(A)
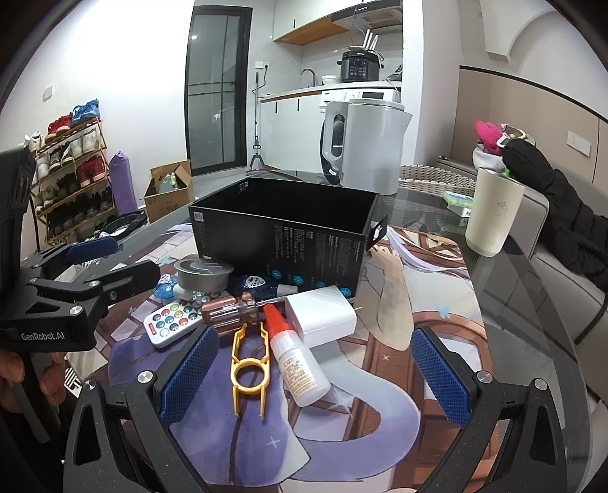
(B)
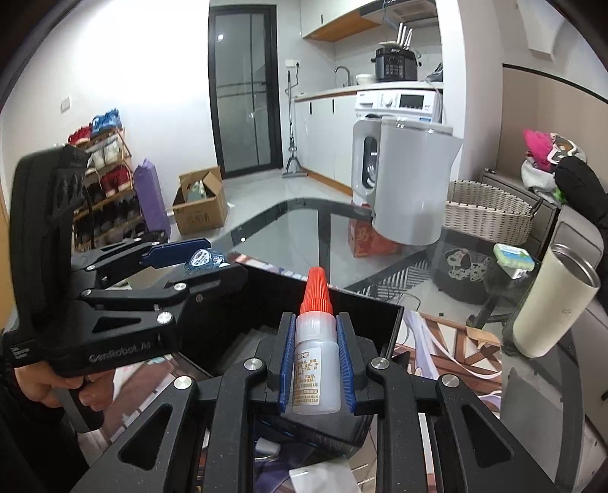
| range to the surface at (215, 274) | 13.2 cm |
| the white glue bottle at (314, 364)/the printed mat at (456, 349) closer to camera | The white glue bottle |
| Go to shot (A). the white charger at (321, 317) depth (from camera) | 16.0 cm |
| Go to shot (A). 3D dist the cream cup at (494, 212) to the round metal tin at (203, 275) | 37.3 cm |
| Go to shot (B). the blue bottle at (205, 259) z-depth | 16.3 cm |
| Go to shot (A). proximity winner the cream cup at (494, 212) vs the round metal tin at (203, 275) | The round metal tin |
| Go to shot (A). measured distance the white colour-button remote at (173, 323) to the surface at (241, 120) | 263.5 cm |
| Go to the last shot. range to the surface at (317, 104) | 172.8 cm |
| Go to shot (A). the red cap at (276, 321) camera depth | 16.7 cm |
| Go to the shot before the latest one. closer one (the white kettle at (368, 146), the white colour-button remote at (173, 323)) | The white colour-button remote |
